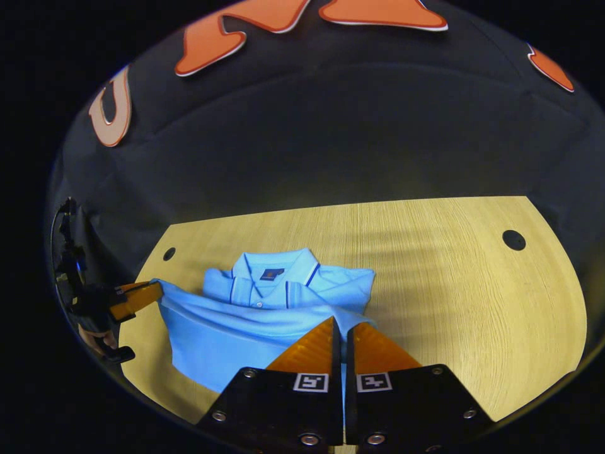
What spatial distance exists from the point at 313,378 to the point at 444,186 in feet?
1.252

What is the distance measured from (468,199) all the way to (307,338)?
428 mm

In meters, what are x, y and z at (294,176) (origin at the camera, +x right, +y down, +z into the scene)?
(-0.016, -0.101, 0.353)

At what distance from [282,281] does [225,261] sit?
159 mm

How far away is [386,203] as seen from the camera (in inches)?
15.14

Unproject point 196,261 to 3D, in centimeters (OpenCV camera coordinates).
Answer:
(-25.6, 9.0, 43.1)

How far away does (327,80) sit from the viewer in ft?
0.602

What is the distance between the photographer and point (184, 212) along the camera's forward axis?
51.9 cm

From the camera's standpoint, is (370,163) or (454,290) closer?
(454,290)

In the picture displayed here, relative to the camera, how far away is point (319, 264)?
325 mm

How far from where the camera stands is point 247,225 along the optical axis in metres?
0.470

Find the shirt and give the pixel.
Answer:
(249,315)

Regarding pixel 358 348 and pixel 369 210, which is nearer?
pixel 358 348

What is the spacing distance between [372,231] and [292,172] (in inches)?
7.30

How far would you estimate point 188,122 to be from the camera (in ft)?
0.843

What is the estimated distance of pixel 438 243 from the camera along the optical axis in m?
0.273

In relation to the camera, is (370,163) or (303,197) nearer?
(370,163)

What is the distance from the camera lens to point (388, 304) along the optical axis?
9.13 inches
